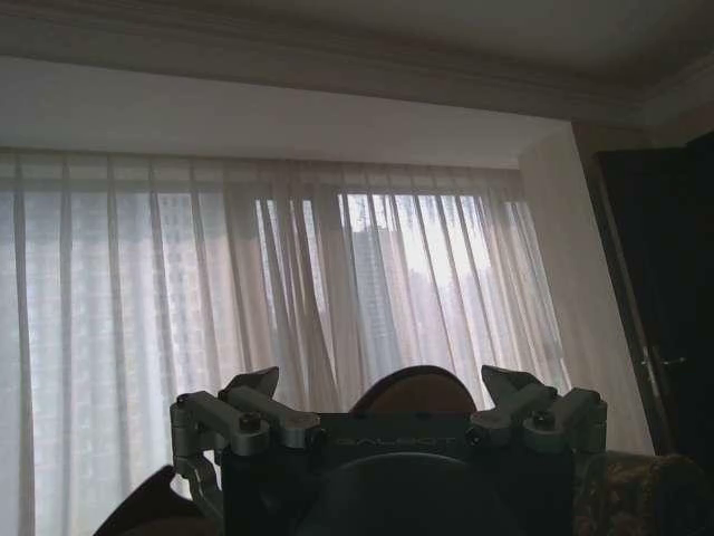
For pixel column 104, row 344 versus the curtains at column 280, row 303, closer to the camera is pixel column 104, row 344.
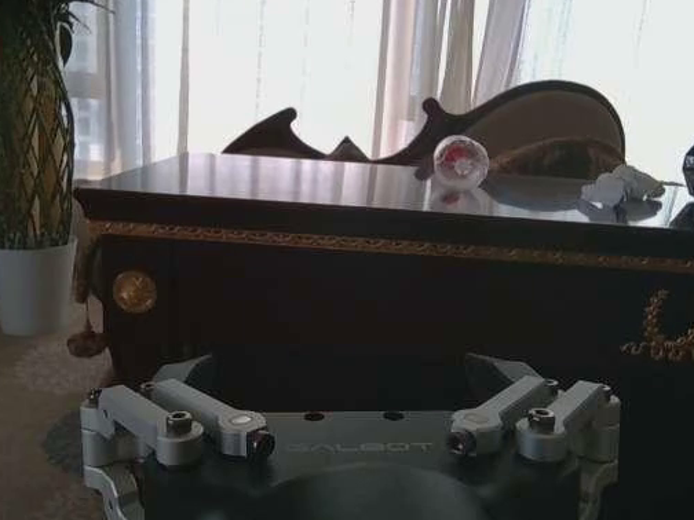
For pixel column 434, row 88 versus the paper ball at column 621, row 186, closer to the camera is the paper ball at column 621, row 186.
